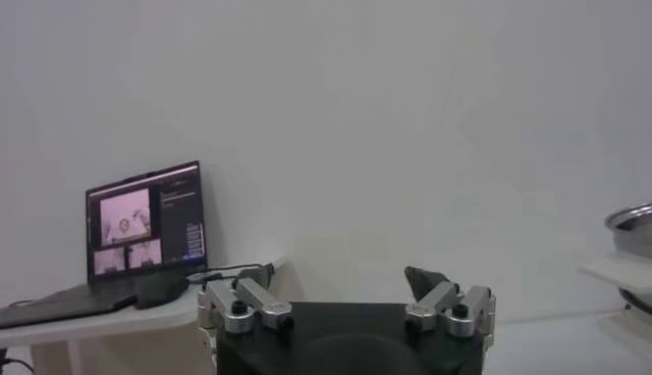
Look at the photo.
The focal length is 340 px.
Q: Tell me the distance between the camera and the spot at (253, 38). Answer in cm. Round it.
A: 80 centimetres
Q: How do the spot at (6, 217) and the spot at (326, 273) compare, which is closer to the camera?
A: the spot at (326, 273)
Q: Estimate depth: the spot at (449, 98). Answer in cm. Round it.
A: 68 centimetres
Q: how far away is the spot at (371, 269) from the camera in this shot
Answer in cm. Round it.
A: 72 centimetres
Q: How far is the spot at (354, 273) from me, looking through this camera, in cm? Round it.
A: 73 centimetres
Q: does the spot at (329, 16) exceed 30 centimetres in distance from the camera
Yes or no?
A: yes
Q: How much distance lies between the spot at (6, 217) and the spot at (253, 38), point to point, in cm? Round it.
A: 96 centimetres
